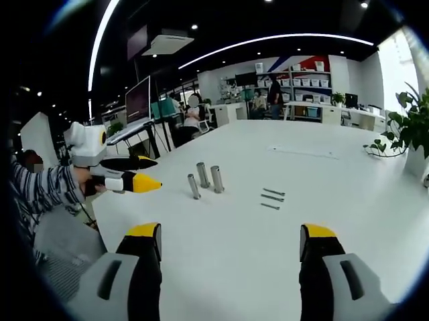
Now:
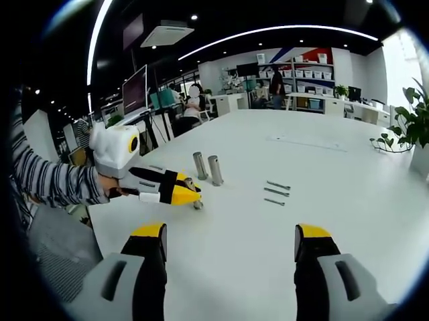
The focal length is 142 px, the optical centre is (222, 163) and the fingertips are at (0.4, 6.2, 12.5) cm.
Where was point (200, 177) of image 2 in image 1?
[203, 185]
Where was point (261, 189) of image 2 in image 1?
[258, 195]
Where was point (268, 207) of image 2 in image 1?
[264, 211]
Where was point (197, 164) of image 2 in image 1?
[200, 174]
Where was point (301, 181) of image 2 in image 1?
[295, 188]
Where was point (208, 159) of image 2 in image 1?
[211, 169]
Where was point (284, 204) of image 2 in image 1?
[279, 209]
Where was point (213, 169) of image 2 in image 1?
[215, 178]
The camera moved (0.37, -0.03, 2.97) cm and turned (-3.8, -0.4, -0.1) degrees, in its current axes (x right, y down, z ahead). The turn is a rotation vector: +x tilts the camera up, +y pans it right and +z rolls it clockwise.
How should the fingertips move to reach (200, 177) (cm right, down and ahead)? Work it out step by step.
Match in image 1: (203, 185)
Lens distortion: small
With the camera's turn undone = (203, 185) rotated by (3.8, 0.4, 0.1) degrees = (204, 175)
Disparity in x = 204 − 200 = 4 px, too small to triangulate
Depth by eye ≈ 33.0 cm
Right of the camera = (x − centre x) × depth ÷ focal length = (200 − 222) × 33.0 ÷ 142 = -5.1 cm
Down from the camera = (y − centre y) × depth ÷ focal length = (177 − 163) × 33.0 ÷ 142 = 3.3 cm
From the fingertips = (right, down, depth) − fingertips = (-5.1, 3.3, 33.0) − (0.4, 6.2, 12.5) = (-5.5, -2.9, 20.5) cm
Between the fingers? no
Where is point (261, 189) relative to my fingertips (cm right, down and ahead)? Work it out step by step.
Match in image 1: (258, 195)
Lens distortion: small
With the camera's turn undone = (258, 195) rotated by (3.8, 0.4, 0.1) degrees = (259, 185)
Disparity in y = 185 − 189 = -4 px, too small to triangulate
Depth by eye ≈ 26.9 cm
Right of the camera ≈ 7.6 cm
Down from the camera ≈ 5.1 cm
From the fingertips = (right, down, depth) − fingertips = (7.6, 5.1, 26.9) − (0.4, 6.2, 12.5) = (7.2, -1.1, 14.4) cm
Between the fingers? no
